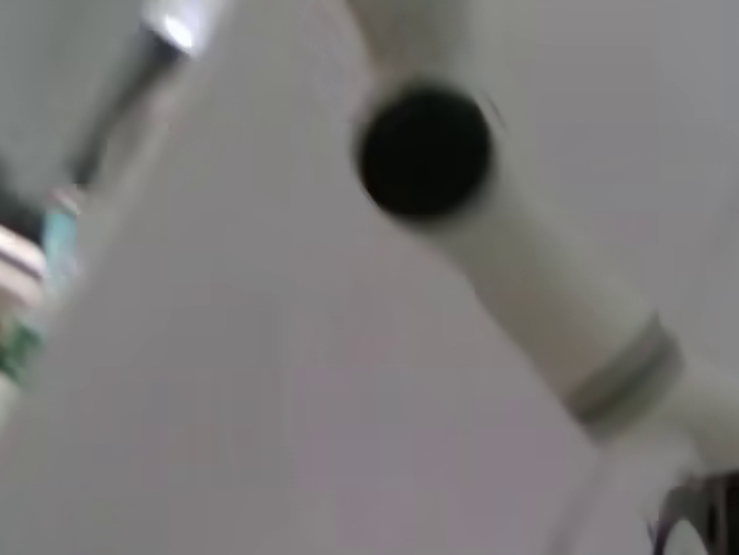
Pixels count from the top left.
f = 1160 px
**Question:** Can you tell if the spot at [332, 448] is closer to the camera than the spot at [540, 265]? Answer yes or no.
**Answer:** No

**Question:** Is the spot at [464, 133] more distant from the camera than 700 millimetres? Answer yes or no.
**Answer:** No

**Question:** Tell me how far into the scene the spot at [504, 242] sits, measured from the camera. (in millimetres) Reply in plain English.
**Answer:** Around 413 millimetres.

